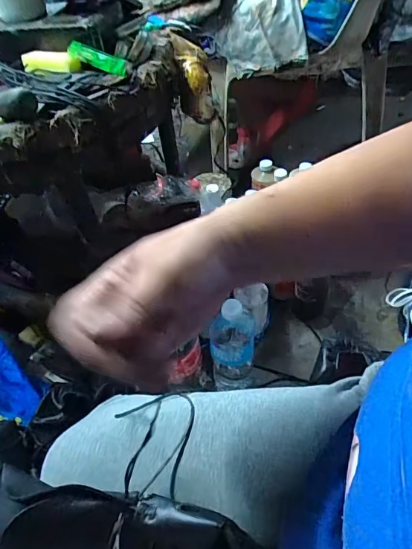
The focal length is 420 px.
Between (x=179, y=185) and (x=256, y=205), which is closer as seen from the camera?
(x=256, y=205)

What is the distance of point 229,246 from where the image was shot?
26.1 centimetres

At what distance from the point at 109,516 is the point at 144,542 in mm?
31

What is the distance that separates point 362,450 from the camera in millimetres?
220

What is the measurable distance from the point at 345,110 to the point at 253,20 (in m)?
0.706

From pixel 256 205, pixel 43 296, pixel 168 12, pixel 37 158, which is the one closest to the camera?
pixel 256 205

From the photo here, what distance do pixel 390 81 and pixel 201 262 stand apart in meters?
1.481

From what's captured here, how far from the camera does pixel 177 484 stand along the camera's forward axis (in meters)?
0.313

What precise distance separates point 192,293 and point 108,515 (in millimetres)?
172

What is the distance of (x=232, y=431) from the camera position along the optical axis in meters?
0.329

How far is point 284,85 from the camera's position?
1.290 meters

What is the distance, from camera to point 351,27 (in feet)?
2.621

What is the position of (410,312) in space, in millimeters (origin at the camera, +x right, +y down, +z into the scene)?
(390, 72, 794)

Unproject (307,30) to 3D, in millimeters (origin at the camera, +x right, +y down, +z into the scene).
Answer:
(197, -474, 806)

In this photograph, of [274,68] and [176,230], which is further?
[274,68]

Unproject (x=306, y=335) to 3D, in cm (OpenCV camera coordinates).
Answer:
(21.1, 12.8, 87.5)

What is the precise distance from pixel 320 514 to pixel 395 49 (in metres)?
1.553

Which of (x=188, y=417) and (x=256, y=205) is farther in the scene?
(x=188, y=417)

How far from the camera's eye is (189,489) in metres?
0.310

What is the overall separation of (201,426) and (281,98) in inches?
48.78

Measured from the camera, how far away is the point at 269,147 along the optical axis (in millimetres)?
1215

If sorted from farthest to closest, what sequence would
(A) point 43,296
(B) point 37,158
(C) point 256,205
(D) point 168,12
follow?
(D) point 168,12, (A) point 43,296, (B) point 37,158, (C) point 256,205

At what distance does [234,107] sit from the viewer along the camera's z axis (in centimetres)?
138.8
